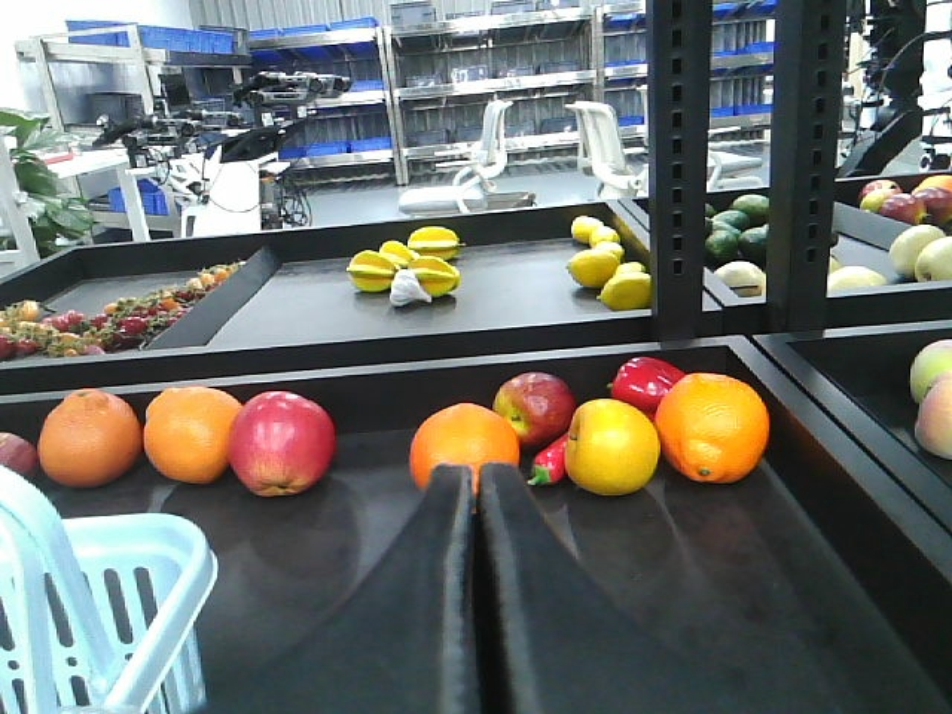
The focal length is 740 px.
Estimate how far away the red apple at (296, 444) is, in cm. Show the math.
Actual size ~ 9.4 cm
Opposite edges: (229, 444), (335, 444)
Size in pixels = 335 - 229 = 106 px
Distance = focal length * actual size / size in pixels = 740 * 9.4 / 106 = 65.6 cm
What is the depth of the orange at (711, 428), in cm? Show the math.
Actual size ~ 9.4 cm
Opposite edges: (711, 374), (711, 481)
Size in pixels = 481 - 374 = 107 px
Distance = focal length * actual size / size in pixels = 740 * 9.4 / 107 = 65.0 cm
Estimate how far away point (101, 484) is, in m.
0.736
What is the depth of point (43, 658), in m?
0.254
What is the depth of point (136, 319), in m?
1.194
